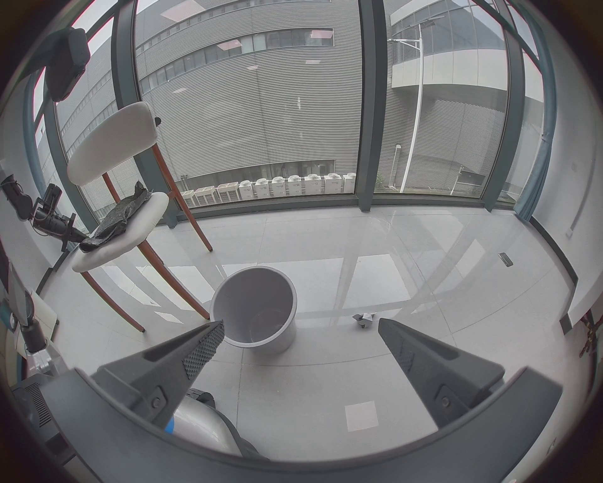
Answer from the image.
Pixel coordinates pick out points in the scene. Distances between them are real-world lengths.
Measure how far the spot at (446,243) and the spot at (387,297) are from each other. 62.8 centimetres.
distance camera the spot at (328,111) 80.1 centimetres.
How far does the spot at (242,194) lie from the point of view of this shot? 111.3 centimetres.
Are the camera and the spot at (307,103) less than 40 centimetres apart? No.
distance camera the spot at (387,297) 60.6 centimetres.
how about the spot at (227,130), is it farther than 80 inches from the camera No.
